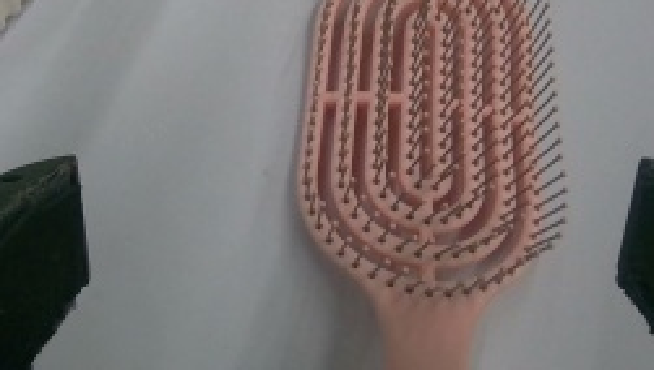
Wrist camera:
Prompt: Which one is more in the foreground, pixel (574, 321) or pixel (102, 9)?
Response: pixel (574, 321)

Prompt: How much distance separates the camera from the table seen at (181, 89), in mm?
Response: 183 mm

Prompt: which one is more distant pixel (444, 363) or pixel (14, 149)
Response: pixel (14, 149)

Prompt: Can you tell if the salmon-pink hairbrush seen at (433, 113) is closer to the camera than pixel (441, 290)? True or false?
Response: false

